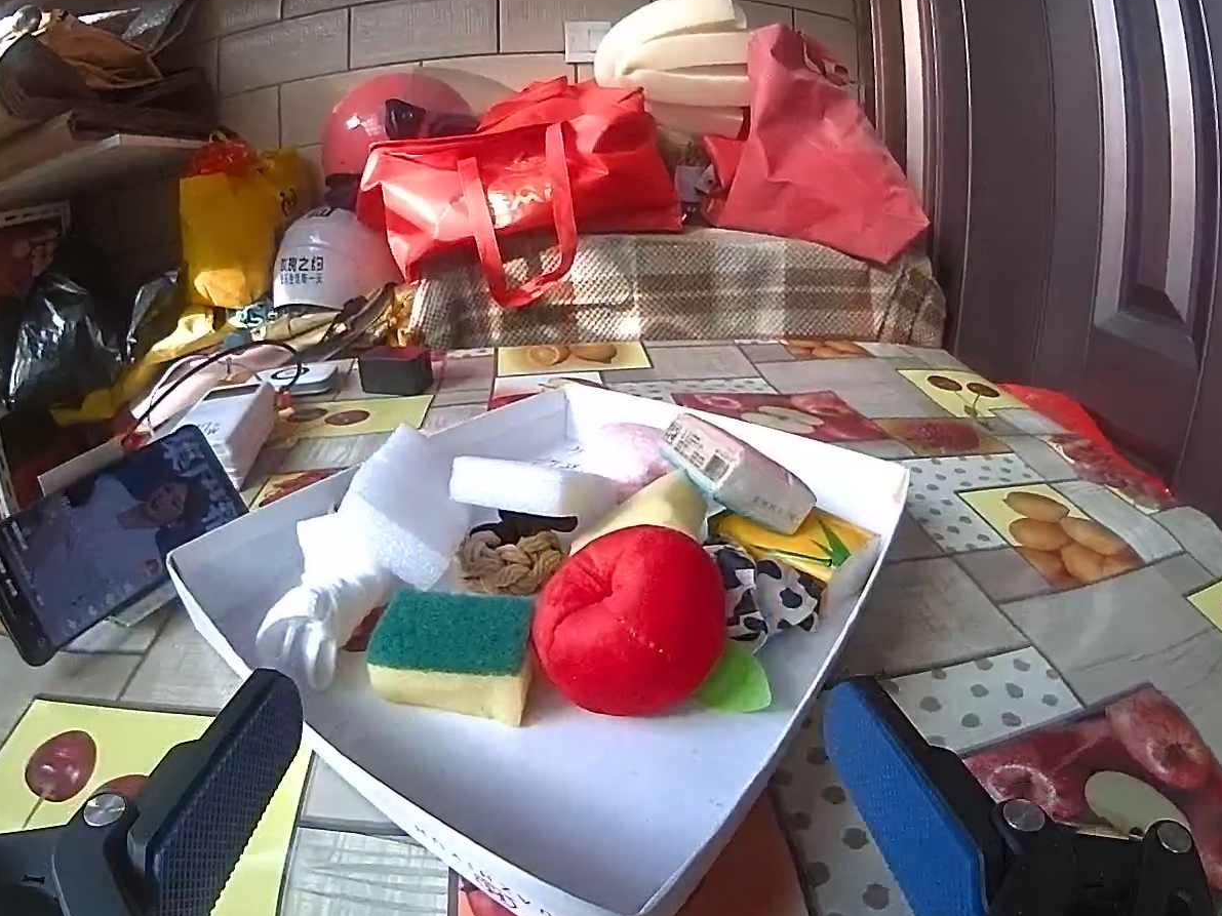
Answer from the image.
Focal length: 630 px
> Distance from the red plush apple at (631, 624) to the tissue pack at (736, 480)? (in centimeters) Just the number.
9.8
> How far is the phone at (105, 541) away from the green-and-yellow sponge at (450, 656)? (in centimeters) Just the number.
20.8
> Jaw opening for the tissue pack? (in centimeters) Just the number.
2.9
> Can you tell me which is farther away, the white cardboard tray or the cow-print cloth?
cow-print cloth
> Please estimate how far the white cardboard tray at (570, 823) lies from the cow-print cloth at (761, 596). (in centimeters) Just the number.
11.4
